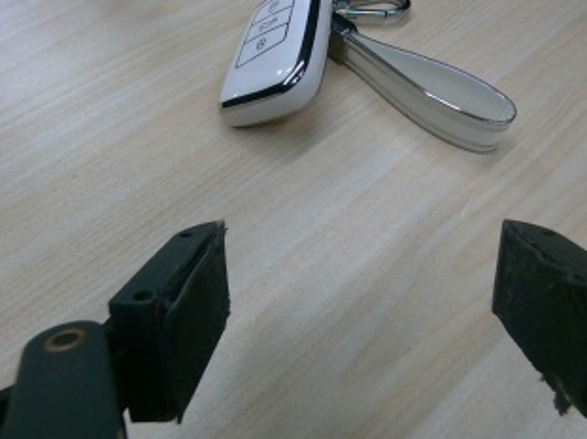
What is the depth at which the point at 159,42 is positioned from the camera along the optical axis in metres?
0.19

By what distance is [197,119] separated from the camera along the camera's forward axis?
0.540 feet

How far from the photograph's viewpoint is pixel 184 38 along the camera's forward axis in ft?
0.61

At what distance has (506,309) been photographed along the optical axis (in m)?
0.09

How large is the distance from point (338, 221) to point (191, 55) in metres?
0.10

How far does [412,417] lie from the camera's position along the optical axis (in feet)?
0.36

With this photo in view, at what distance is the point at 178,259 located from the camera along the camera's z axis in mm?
80

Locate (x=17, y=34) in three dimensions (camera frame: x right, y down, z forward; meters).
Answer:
(-0.121, -0.082, 0.190)

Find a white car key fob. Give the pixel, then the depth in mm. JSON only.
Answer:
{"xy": [272, 53], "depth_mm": 148}

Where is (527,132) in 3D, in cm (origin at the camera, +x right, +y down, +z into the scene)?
(9.6, -3.5, 15.8)

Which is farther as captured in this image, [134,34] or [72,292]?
[134,34]

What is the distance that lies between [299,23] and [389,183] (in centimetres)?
6.7

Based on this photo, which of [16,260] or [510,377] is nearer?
[510,377]

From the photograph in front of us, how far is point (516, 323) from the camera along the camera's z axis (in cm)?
8.4

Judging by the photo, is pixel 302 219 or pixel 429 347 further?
pixel 302 219

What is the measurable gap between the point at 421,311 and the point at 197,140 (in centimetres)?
10.3

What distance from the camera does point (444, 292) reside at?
0.419ft
